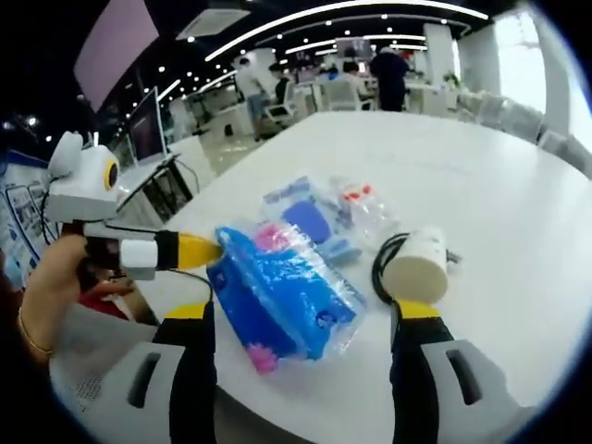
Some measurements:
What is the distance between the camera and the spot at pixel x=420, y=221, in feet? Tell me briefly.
Estimated at 0.9 ft.
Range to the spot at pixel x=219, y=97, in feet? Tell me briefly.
Estimated at 14.5 ft.
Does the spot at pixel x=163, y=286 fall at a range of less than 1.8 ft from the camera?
yes
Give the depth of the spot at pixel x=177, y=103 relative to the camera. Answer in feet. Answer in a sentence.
I'd say 13.0 ft.
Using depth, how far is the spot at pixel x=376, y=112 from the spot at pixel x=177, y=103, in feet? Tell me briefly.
~18.3 ft
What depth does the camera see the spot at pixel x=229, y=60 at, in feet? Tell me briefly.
Close to 12.5 ft.
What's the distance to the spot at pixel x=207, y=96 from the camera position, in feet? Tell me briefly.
14.2 ft.
